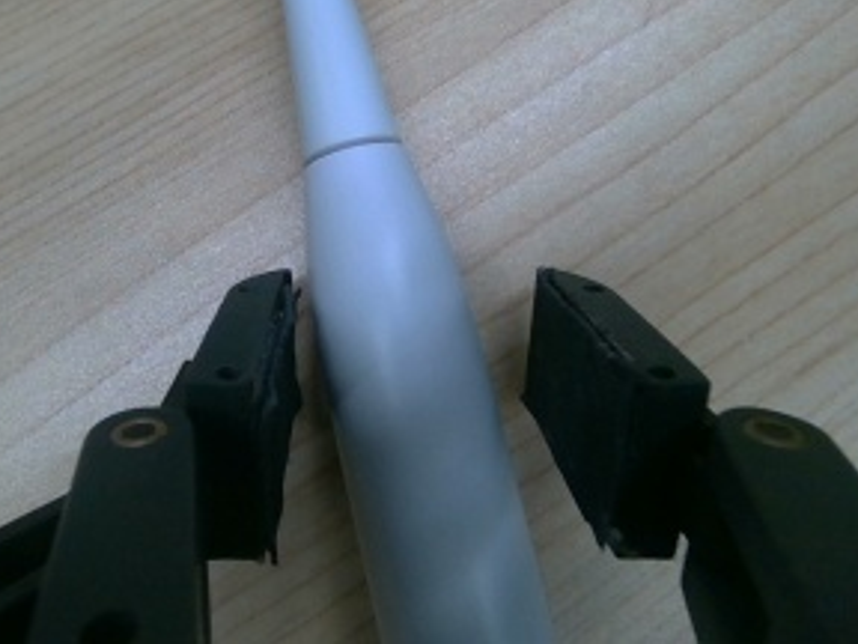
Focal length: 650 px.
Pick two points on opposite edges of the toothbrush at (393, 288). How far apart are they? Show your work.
Physical size ≈ 1.9 cm
Edge pixels: (315, 306), (457, 274)
Size in pixels = sqrt((457 - 315)^2 + (306 - 274)^2) = 146 px
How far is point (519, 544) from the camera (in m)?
0.078
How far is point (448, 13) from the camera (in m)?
0.116
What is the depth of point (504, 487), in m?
0.079
